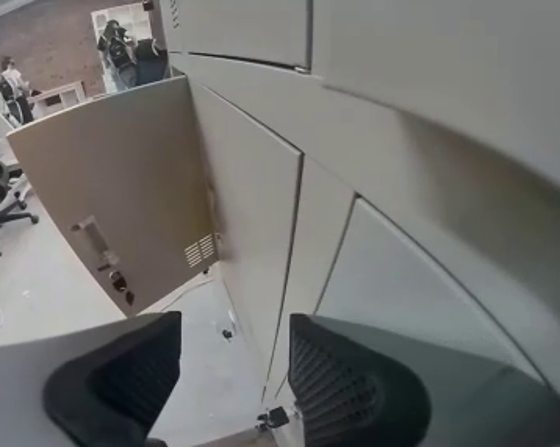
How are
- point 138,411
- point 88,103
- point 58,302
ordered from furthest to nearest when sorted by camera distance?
1. point 58,302
2. point 88,103
3. point 138,411

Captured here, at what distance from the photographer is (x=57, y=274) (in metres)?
0.993

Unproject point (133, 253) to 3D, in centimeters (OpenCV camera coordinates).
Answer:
(-24.9, 5.8, 35.8)

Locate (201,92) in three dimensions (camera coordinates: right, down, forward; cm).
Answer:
(-8.4, -14.6, 22.9)

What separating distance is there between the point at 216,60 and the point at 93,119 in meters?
0.189

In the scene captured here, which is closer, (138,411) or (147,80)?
(138,411)

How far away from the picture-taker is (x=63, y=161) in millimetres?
206

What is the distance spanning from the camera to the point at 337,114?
69 mm

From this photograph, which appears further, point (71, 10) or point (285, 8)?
point (71, 10)

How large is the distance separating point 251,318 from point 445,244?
325mm

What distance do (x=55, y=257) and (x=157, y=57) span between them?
1773mm

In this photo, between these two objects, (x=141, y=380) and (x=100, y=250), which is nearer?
(x=141, y=380)

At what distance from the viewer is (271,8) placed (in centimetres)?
7.3

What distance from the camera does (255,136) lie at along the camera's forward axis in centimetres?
13.2

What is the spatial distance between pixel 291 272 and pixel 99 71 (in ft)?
16.314

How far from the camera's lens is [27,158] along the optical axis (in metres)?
0.169

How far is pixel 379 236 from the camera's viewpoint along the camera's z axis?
70 mm

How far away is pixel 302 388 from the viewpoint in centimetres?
9.2

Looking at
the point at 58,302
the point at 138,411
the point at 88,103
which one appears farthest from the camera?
the point at 58,302

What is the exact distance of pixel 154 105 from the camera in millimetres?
266

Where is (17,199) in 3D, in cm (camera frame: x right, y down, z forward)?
(-232.3, -16.7, 132.6)

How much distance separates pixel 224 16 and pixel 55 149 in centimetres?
24.8

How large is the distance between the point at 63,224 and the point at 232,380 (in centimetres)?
79.1
